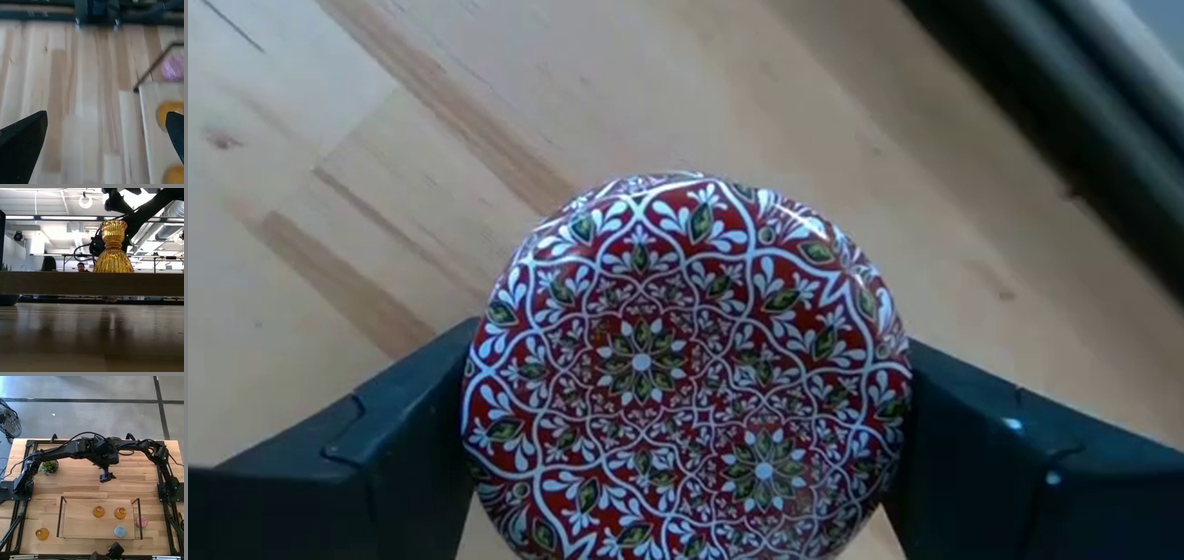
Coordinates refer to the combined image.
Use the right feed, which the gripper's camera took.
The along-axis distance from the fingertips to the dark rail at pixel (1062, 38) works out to 4.6 centimetres.
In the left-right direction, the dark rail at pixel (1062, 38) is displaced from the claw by 9.2 centimetres right.
